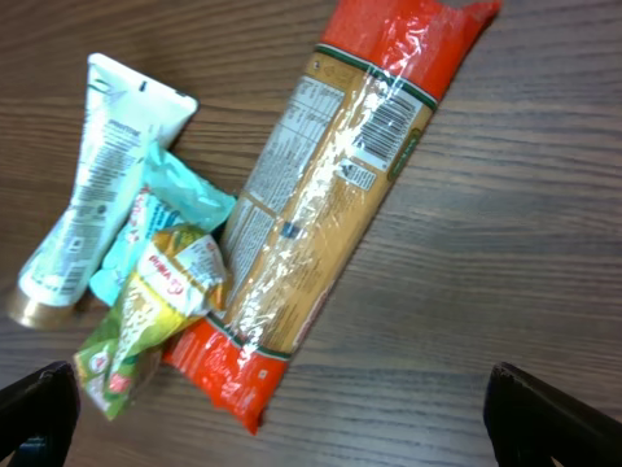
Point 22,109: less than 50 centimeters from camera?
Yes.
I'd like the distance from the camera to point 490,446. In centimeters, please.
26.0 centimeters.
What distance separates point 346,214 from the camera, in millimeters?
252 millimeters.
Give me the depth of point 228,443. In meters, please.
0.309 meters.
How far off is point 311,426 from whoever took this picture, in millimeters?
291 millimeters.
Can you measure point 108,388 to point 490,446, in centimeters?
23.6 centimeters.
